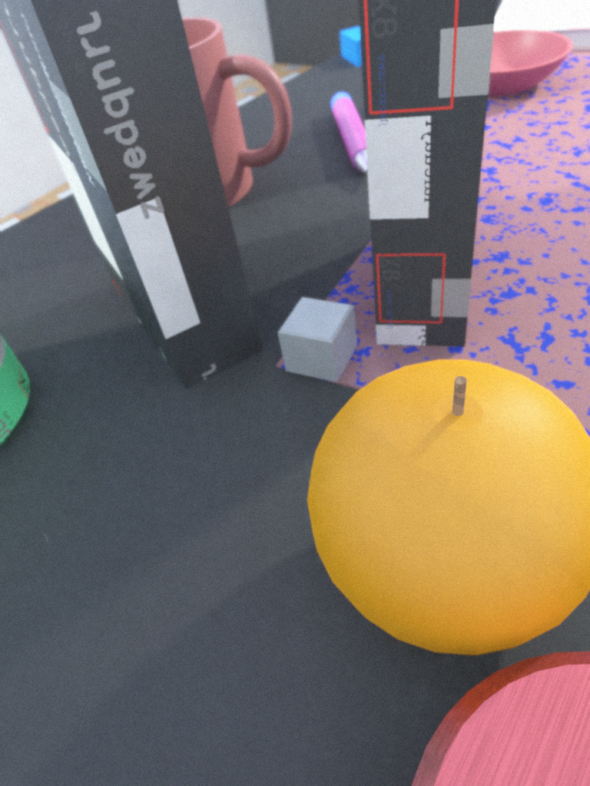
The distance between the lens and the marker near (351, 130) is 0.38 meters.
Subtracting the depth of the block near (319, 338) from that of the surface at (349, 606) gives -0.05 meters.
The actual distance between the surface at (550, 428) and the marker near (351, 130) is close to 0.31 meters.
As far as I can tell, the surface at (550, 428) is 0.13 meters from the camera.
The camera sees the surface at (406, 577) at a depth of 0.12 meters.
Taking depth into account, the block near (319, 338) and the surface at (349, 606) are 0.10 meters apart.
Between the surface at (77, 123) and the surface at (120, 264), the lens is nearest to the surface at (77, 123).
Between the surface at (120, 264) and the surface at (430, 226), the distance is 0.13 meters.
